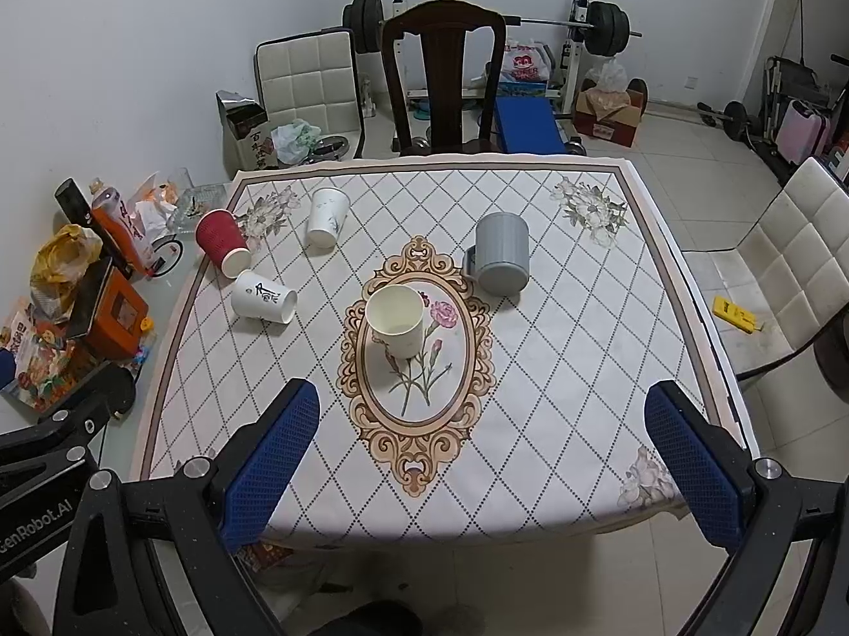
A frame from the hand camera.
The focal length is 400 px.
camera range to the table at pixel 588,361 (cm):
53.3
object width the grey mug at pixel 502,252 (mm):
82
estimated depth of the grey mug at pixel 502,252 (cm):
55.4
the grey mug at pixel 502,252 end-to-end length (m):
0.126
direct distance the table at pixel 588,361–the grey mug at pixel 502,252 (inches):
7.7
